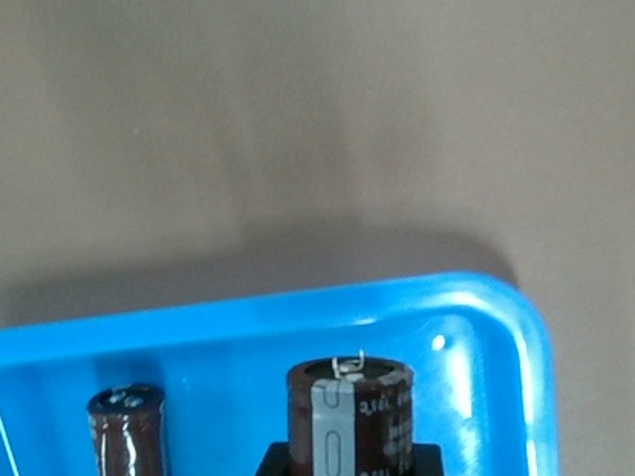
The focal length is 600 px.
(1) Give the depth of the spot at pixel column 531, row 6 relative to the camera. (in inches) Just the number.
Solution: 8.8
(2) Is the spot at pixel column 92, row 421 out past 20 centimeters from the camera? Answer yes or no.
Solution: yes
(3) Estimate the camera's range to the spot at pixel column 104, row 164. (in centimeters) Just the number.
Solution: 25.2
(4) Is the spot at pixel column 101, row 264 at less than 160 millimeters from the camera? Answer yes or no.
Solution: no
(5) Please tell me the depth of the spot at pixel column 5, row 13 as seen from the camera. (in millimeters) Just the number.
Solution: 245
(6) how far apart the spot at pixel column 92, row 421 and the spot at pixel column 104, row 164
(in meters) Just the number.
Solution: 0.102
